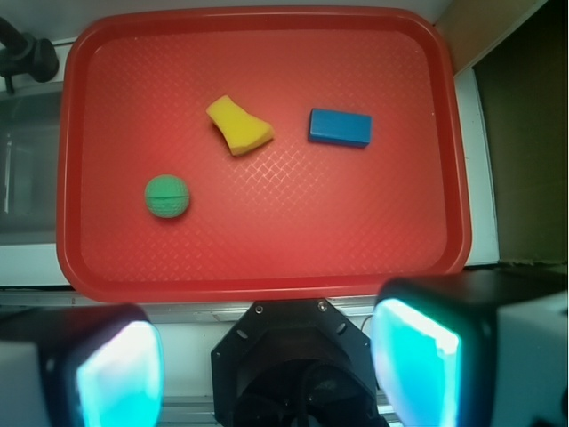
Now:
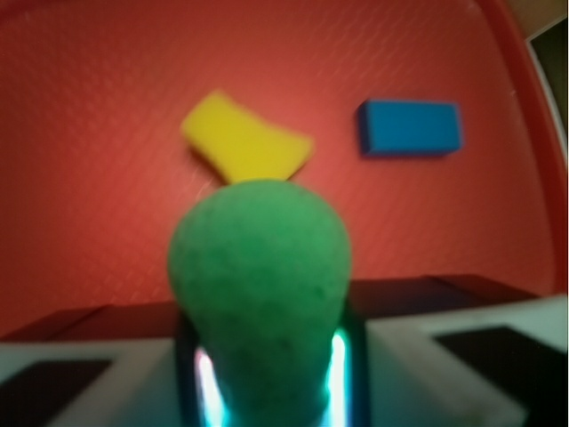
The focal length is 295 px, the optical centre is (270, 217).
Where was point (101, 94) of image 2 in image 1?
[172, 89]
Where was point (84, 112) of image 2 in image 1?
[161, 97]
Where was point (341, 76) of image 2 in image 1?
[305, 93]
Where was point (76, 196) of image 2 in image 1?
[151, 139]
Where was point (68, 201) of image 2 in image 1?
[146, 141]
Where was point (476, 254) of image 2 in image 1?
[377, 214]
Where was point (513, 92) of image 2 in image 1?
[433, 113]
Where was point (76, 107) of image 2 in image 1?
[158, 94]
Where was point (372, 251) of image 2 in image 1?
[304, 196]
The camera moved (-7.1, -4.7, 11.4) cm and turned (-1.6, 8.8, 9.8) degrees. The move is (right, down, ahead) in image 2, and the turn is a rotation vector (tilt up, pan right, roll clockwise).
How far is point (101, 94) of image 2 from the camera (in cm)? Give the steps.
Match in image 1: (172, 89)
Lens distortion: too large to triangulate
Depth ~ 14.3 cm
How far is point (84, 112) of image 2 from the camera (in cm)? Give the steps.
Match in image 1: (161, 97)
Lens distortion: too large to triangulate
Depth ~ 14.1 cm
